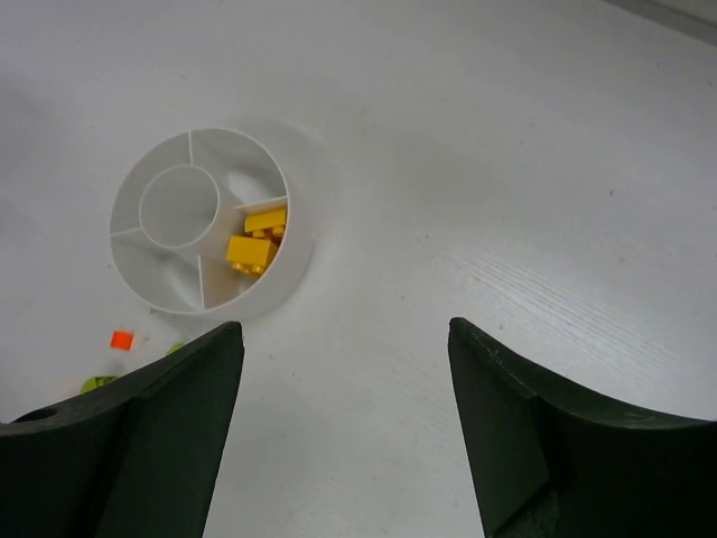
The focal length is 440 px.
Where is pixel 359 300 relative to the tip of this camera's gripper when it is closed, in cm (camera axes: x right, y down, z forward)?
(0.3, 0.7, 25.1)

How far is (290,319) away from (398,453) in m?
0.149

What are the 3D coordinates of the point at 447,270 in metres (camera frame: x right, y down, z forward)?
(0.077, -0.001, 0.393)

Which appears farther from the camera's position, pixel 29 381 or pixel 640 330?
pixel 29 381

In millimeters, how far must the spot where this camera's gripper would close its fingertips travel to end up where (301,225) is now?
212

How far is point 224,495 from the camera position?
38.4cm

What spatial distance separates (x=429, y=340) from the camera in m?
0.384

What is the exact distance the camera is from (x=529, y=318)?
375 mm

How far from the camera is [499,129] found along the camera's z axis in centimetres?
41.1

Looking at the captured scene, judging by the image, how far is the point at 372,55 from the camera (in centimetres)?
44.6

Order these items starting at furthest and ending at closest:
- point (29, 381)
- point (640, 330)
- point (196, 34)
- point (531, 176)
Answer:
1. point (196, 34)
2. point (29, 381)
3. point (531, 176)
4. point (640, 330)

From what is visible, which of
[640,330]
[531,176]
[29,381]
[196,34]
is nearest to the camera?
[640,330]

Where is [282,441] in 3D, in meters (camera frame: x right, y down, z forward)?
(-0.068, 0.148, 0.386)

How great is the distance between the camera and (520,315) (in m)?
0.376

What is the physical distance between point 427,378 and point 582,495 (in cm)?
32.3

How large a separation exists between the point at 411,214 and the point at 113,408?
1.153ft

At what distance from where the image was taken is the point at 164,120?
46.8 centimetres

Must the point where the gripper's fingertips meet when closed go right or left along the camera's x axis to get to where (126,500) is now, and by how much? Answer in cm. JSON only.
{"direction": "left", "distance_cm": 3.5}

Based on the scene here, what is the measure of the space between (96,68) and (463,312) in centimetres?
48.2

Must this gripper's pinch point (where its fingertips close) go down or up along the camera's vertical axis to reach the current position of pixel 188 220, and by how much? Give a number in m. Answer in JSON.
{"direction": "up", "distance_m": 0.060}

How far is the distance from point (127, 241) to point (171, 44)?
0.265 metres

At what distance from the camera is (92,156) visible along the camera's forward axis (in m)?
0.473

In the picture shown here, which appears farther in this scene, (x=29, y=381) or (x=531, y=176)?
(x=29, y=381)

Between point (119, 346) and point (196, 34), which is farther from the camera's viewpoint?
point (196, 34)

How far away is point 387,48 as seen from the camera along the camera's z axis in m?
0.445

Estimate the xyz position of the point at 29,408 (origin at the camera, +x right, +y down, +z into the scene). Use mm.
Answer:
(-324, 134, 428)

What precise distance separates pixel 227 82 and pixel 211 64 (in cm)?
3.2
